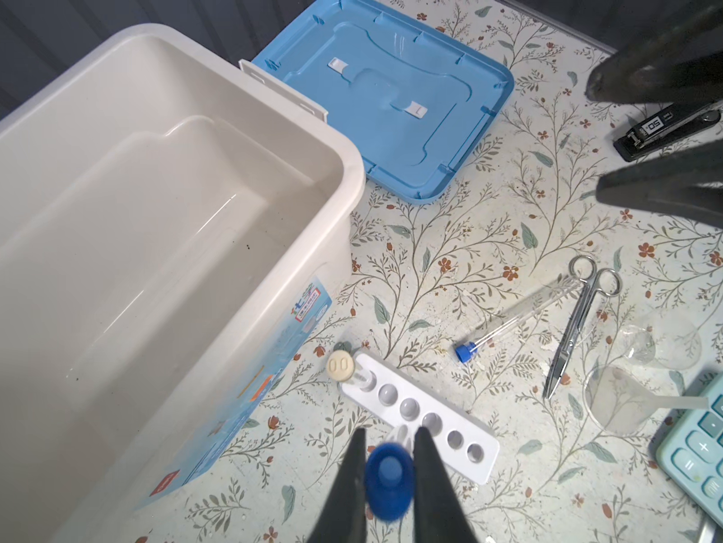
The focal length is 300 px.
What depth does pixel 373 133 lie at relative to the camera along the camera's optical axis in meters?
0.41

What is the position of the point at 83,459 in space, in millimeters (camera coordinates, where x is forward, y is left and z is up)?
(298, 247, -157)

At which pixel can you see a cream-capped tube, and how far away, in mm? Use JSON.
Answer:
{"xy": [340, 365], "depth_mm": 165}

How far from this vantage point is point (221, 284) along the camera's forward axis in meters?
0.36

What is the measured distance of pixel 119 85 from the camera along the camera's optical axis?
262 millimetres

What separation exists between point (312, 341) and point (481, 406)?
0.609 ft

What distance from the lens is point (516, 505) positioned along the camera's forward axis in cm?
26.8

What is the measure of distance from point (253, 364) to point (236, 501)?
16.1cm

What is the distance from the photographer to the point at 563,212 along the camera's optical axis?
35.1cm

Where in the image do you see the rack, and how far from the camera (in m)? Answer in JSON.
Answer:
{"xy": [467, 447], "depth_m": 0.245}

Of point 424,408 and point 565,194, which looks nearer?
point 424,408

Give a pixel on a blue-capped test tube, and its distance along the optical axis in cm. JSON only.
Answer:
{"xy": [387, 480], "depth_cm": 7.2}

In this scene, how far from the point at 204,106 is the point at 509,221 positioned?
1.109 feet

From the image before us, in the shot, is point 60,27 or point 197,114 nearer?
point 197,114

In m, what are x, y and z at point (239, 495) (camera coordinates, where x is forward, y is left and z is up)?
(0.299, 0.113, -0.197)

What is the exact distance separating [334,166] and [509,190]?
25.9 centimetres

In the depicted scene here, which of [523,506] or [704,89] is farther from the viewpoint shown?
[523,506]

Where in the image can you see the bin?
[326,245]

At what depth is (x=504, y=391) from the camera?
0.30 metres

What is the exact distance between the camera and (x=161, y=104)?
290 mm

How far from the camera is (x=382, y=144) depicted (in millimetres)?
402
